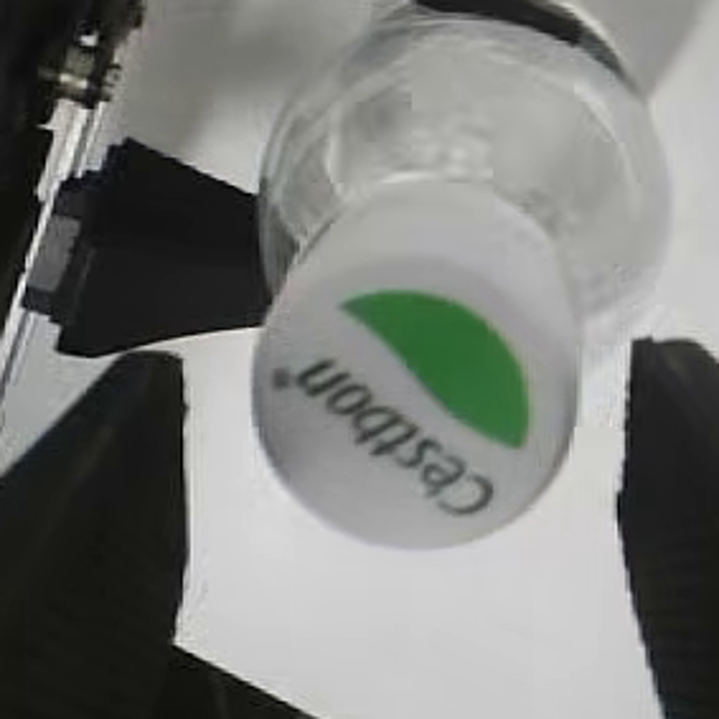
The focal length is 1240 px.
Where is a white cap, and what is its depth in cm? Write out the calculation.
Position in the image: (420, 344)
Opposite edges: (417, 184), (417, 547)
Size in pixels = 547 - 184 = 363 px
Physical size ≈ 3.3 cm
Depth = focal length × physical size / size in pixels = 1240 × 3.3 / 363 = 11.3 cm
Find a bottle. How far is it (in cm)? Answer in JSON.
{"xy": [466, 196], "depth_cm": 11.7}
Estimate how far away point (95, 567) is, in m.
0.091
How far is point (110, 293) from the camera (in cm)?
19.9
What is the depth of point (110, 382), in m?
0.109
